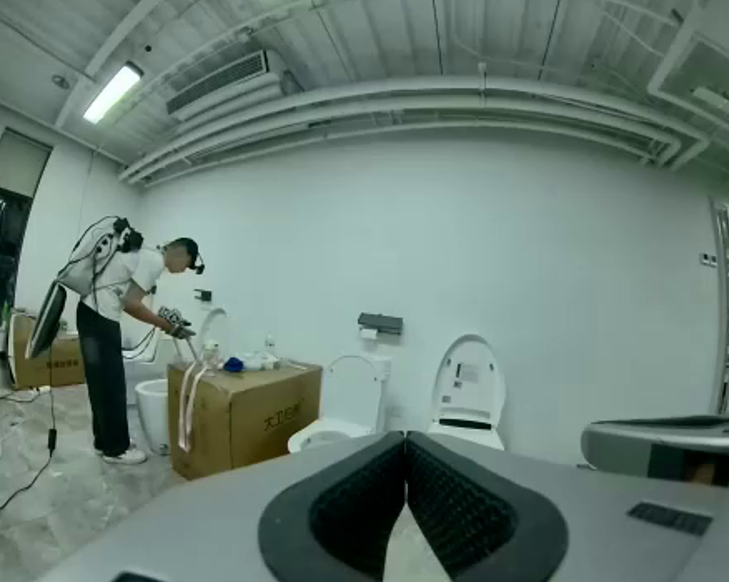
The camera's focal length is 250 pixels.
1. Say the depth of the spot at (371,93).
It's 1514 millimeters away.
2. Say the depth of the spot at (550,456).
It's 1166 millimeters away.
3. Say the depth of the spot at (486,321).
It's 1455 millimeters away.
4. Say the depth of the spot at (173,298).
It's 2509 millimeters away.
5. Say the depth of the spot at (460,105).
It's 1422 millimeters away.
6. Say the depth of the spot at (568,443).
It's 1138 millimeters away.
